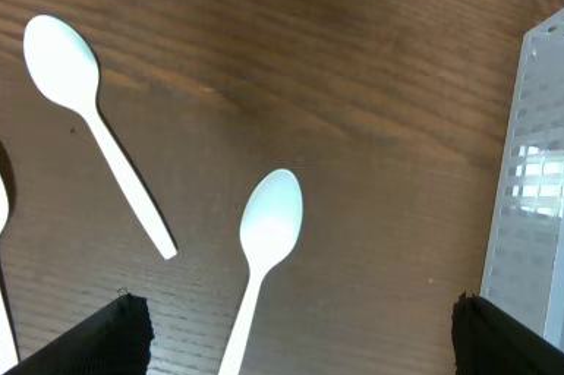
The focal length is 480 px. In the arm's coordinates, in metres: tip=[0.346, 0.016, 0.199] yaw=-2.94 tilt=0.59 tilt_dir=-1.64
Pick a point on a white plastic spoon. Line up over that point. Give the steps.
White plastic spoon: pixel (271, 218)
Spot straight below the gripper: (235, 240)
Error right in the image ≈ 0.022 m
Error up in the image ≈ 0.014 m
Image right, in the arm's axes = (cos(yaw), sin(yaw)) = (cos(-2.94), sin(-2.94)) = (-0.980, -0.200)
Image up, in the arm's axes = (-sin(yaw), cos(yaw)) = (0.200, -0.980)
Move = error right * image right + error up * image up = 0.022 * (-0.980, -0.200) + 0.014 * (0.200, -0.980) = (-0.019, -0.018) m
Target = tip + move = (0.346, 0.016) + (-0.019, -0.018) = (0.327, -0.002) m
Length of the move = sqrt((-0.019)^2 + (-0.018)^2) = 0.026 m
Lined up before moving (within 0.02 m)? 0.026 >= 0.02, so no
